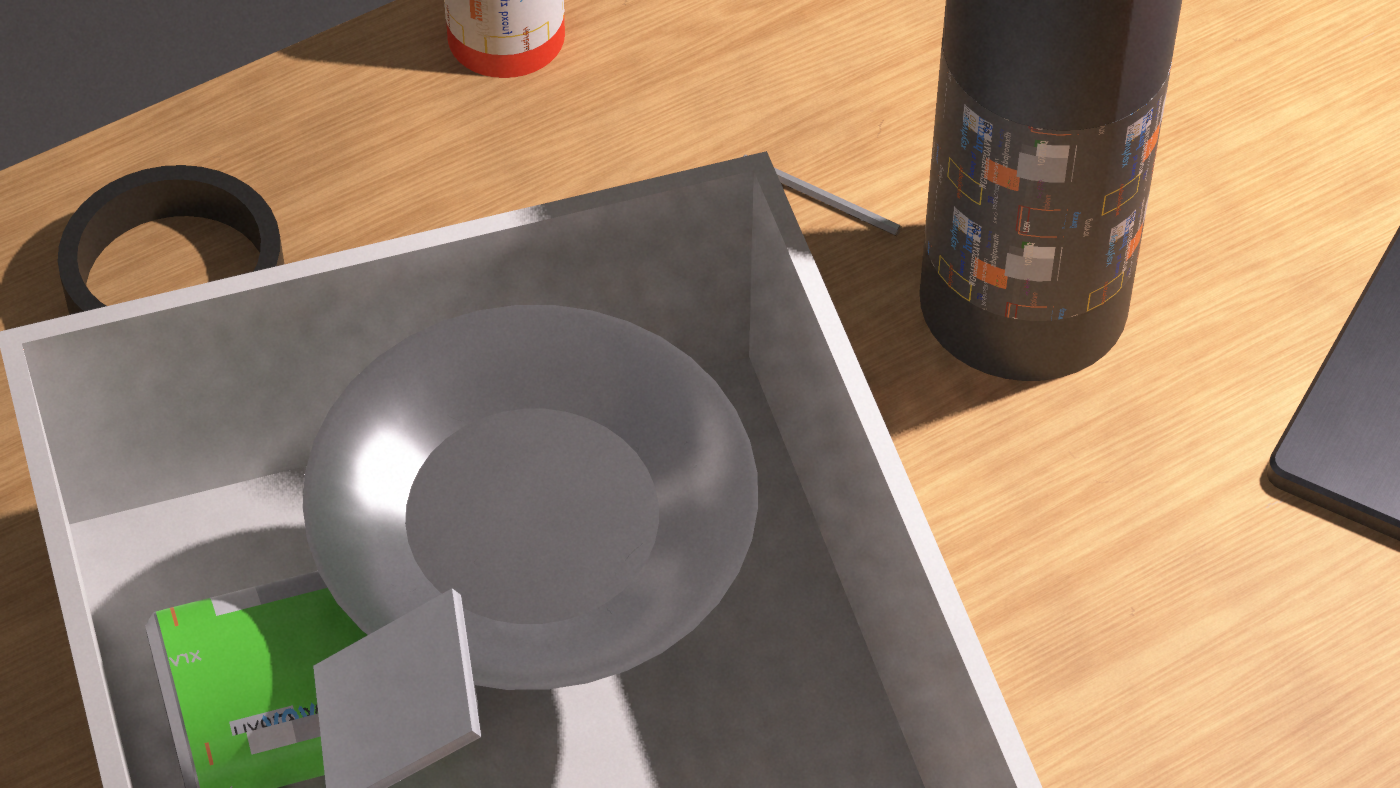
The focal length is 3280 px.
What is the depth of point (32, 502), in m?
1.315
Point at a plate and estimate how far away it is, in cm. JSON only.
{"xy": [534, 491], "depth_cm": 121.7}
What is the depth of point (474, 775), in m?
1.236
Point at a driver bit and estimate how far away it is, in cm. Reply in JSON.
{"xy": [838, 203], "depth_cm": 140.5}
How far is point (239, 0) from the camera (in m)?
2.791
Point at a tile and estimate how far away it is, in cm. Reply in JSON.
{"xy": [397, 698], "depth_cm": 113.9}
